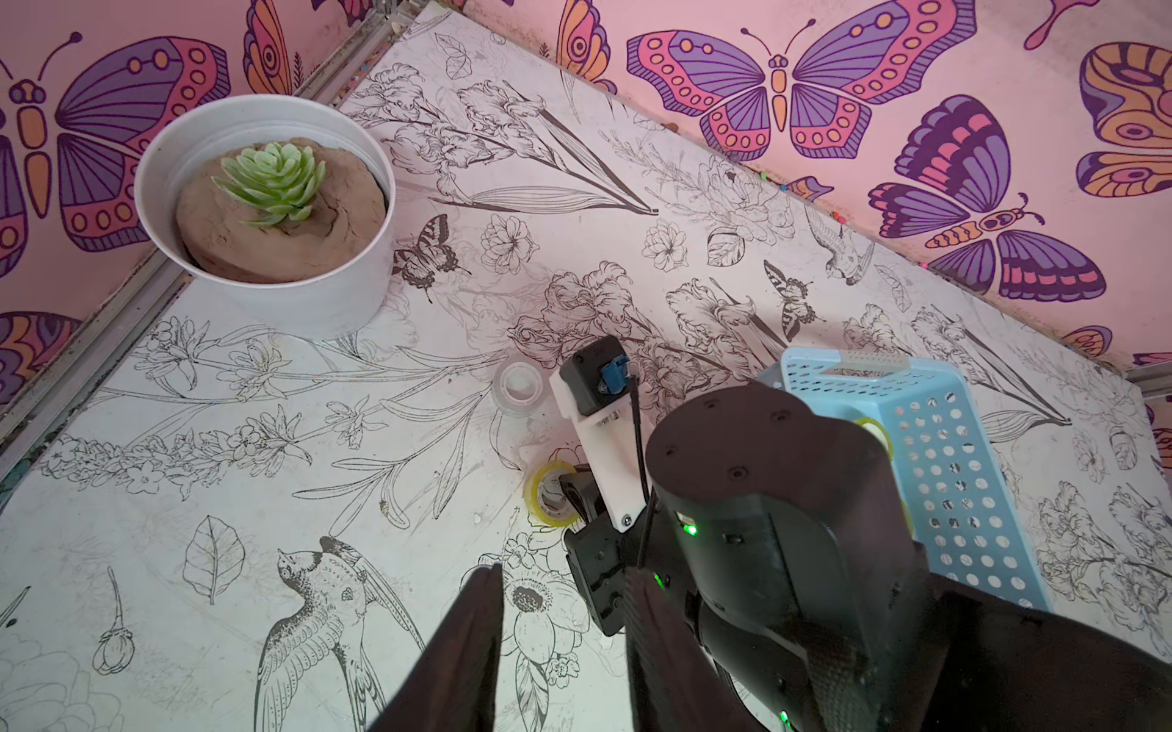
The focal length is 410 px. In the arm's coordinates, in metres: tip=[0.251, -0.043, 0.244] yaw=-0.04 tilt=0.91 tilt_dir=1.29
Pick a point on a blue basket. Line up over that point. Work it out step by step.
Blue basket: pixel (901, 392)
Where the gripper would land: (477, 560)
Error right in the picture ≈ 0.382 m
Error up in the picture ≈ 0.131 m
Picture right, in the arm's axes = (cos(yaw), sin(yaw)) = (cos(-0.04), sin(-0.04)) = (0.999, -0.040)
Picture up, in the arm's axes = (-sin(yaw), cos(yaw)) = (0.040, 0.999)
Move = error right · picture right + error up · picture up = 0.382 · (0.999, -0.040) + 0.131 · (0.040, 0.999) = (0.387, 0.116) m
Target = tip + move = (0.251, -0.043) + (0.387, 0.116) = (0.638, 0.073) m
Length of the move = √(0.387² + 0.116²) = 0.404 m
Lined up to begin with (within 0.02 m)? 0.404 ≥ 0.02, so no
